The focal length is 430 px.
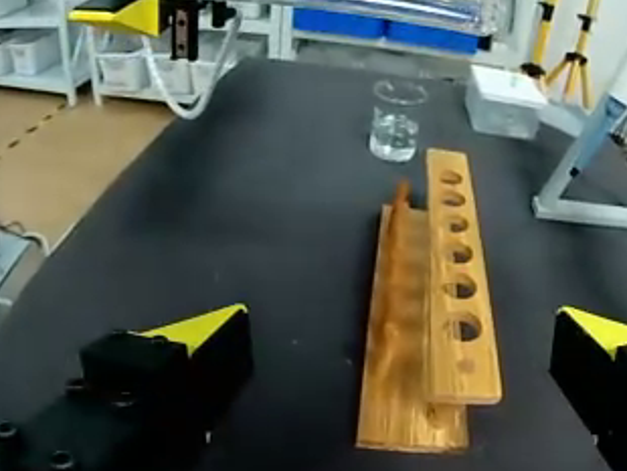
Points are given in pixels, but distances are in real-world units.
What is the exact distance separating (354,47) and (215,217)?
189.6 centimetres

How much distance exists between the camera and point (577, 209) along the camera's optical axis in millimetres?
417

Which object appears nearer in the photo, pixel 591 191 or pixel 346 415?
pixel 346 415

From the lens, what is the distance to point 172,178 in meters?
0.466

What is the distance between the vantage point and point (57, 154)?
6.151 feet

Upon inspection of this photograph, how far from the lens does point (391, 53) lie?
2.022 m

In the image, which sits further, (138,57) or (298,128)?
(138,57)

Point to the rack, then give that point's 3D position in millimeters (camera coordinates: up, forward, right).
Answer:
(450, 237), at (-2, 272, 89)

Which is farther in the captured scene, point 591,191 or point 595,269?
point 591,191

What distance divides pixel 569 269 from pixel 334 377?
24.9 centimetres

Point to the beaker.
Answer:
[399,118]

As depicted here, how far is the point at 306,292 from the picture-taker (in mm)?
349

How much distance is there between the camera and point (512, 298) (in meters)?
0.338

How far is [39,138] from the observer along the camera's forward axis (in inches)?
78.46

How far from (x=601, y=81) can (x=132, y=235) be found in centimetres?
265.9

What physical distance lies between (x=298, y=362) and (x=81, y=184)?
1767mm

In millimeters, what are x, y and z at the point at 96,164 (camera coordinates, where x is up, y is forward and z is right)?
(284, 1823, -1046)

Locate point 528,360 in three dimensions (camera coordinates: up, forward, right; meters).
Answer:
(-0.102, 0.287, 0.157)

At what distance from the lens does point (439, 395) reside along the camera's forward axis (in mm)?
187
